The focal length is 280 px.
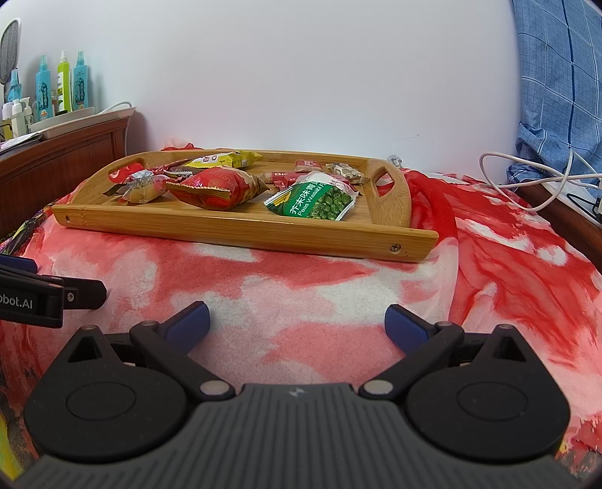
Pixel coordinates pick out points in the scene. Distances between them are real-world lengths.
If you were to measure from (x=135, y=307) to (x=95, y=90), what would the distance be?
80.0 cm

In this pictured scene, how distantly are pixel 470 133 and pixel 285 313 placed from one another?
1.983 feet

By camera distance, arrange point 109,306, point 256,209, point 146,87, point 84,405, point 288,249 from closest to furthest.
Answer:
point 84,405 < point 109,306 < point 288,249 < point 256,209 < point 146,87

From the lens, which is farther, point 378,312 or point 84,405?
point 378,312

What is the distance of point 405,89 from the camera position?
500 mm

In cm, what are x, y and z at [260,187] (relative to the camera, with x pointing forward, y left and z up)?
(26.6, 3.7, 5.2)

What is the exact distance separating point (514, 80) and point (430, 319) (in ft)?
2.15

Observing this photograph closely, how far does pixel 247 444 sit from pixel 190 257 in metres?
0.17

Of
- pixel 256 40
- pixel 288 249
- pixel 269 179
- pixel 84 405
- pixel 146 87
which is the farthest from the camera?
pixel 146 87

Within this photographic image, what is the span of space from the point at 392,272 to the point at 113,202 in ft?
0.97

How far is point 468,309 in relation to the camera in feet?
0.47

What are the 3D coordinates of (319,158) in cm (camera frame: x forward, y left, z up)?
(40.3, -3.0, 12.1)

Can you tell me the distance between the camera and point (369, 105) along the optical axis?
1.743 feet

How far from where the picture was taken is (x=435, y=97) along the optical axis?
19.51 inches

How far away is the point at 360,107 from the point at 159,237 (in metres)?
0.49

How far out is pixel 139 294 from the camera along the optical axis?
15.8cm

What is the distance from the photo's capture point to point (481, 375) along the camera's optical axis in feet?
0.17

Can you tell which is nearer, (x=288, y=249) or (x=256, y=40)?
(x=288, y=249)

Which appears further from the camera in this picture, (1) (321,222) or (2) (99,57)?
(2) (99,57)

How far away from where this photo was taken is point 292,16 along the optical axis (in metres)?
0.45

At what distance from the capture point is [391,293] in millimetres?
168

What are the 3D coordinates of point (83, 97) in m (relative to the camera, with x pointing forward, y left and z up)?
(0.506, 0.572, 0.379)

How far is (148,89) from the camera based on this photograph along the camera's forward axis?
561mm
